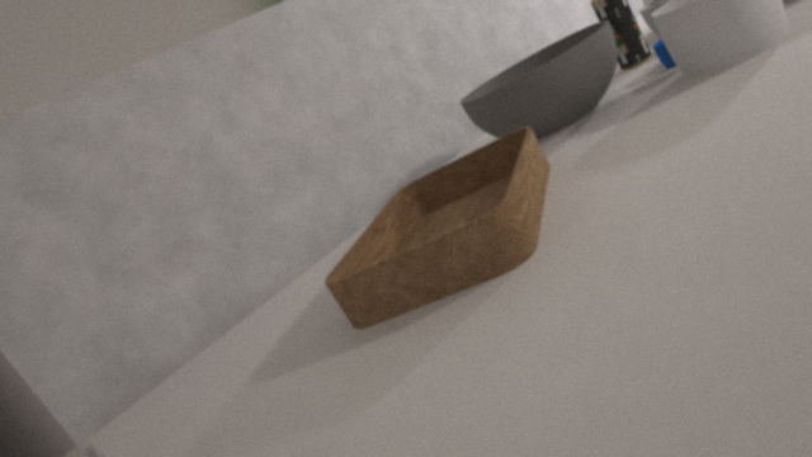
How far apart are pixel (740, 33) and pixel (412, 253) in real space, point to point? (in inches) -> 19
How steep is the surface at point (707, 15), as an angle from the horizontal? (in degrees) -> 89
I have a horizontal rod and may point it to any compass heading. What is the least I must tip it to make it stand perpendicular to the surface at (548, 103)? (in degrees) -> 25
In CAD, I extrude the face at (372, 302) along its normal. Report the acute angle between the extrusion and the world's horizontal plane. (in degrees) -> 0
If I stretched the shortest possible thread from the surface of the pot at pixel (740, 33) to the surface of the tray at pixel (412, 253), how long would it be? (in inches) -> 8
